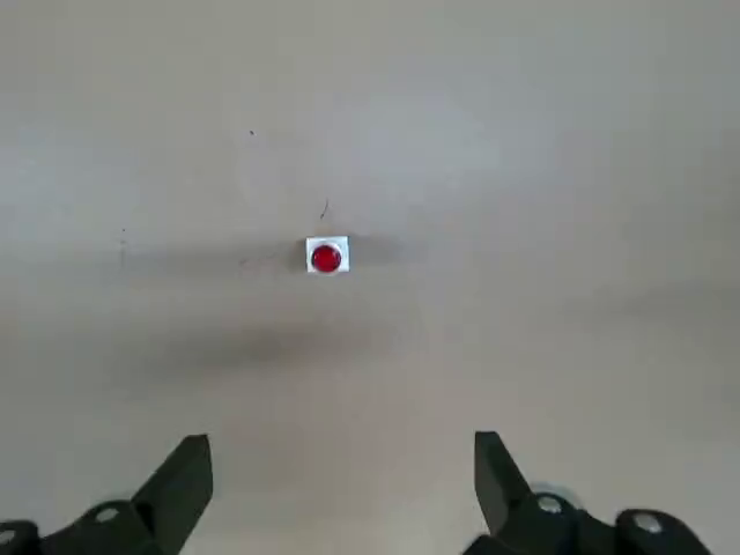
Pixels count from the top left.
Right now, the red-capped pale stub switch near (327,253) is 231 mm from the gripper tips.
